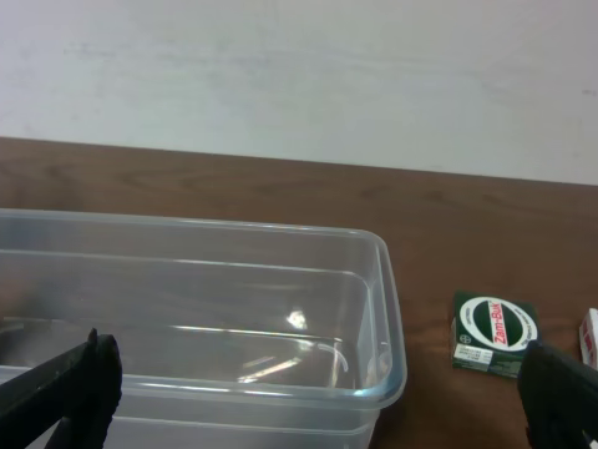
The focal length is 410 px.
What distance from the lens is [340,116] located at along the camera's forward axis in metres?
0.56

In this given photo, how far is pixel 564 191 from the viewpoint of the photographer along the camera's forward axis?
531 millimetres

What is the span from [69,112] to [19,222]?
0.43m

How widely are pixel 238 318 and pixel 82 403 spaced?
23.5 cm

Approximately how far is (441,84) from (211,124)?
12.99 inches

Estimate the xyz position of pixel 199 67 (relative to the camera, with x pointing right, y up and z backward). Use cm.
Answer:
(-13.7, 21.7, -56.6)

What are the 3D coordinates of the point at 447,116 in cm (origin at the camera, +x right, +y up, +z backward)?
(20.1, 14.5, -53.2)

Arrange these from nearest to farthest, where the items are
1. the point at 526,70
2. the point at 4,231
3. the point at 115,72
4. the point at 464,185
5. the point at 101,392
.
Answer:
the point at 101,392, the point at 4,231, the point at 526,70, the point at 464,185, the point at 115,72

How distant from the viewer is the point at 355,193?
52.0 cm

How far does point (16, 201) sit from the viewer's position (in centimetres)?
49.8

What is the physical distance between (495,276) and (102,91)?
59.0 centimetres

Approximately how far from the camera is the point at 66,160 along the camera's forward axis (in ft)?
1.99

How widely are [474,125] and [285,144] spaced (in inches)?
10.40

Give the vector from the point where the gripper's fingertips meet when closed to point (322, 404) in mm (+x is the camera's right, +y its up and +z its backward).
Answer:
(6, -47, -87)

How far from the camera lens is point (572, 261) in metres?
0.40

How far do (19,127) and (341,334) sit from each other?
658 millimetres

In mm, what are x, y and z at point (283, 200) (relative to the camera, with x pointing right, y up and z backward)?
(-19, 30, -506)

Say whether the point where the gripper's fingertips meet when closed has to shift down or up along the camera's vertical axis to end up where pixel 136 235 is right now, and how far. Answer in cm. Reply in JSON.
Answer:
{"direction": "up", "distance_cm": 2.7}

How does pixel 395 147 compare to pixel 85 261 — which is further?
pixel 395 147

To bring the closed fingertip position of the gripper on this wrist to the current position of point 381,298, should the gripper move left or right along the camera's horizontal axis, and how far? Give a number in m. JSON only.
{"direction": "right", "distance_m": 0.043}

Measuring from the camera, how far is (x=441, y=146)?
0.56 metres

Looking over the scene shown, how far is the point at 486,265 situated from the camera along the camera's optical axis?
395 millimetres

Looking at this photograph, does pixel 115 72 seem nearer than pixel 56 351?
No

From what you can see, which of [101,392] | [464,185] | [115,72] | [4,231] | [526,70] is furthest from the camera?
[115,72]

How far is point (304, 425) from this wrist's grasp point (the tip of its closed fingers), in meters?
0.13

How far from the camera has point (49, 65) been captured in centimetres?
61.0

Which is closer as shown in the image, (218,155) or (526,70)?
(526,70)
